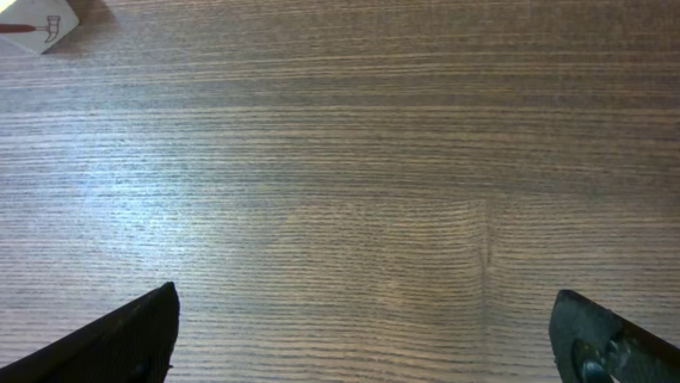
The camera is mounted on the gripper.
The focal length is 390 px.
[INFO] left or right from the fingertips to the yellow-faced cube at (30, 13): Left.
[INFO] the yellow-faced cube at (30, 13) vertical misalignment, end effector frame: Up 2.4 in.
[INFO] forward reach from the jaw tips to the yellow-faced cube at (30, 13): 5.1 in.
